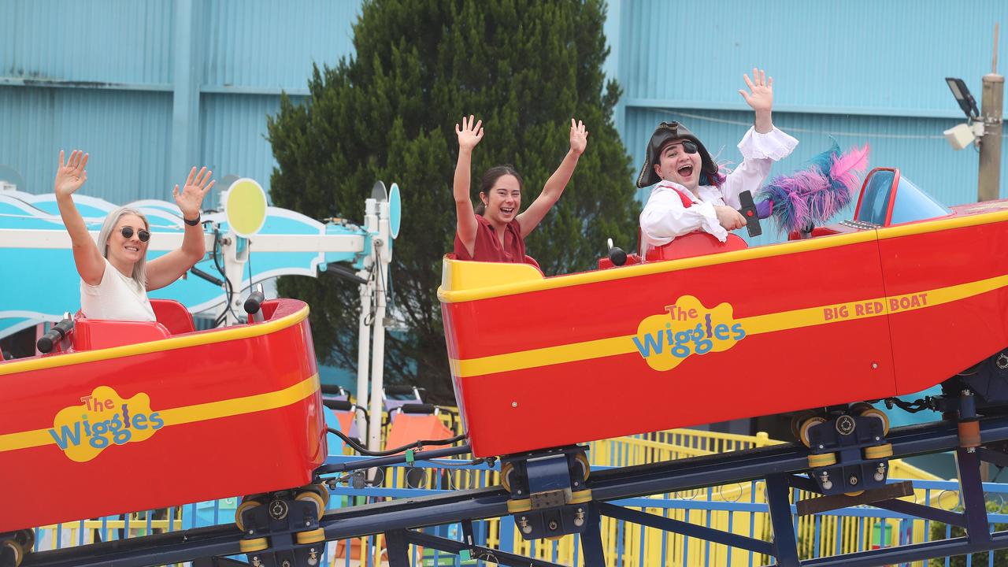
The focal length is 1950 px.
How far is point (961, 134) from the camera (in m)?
16.969
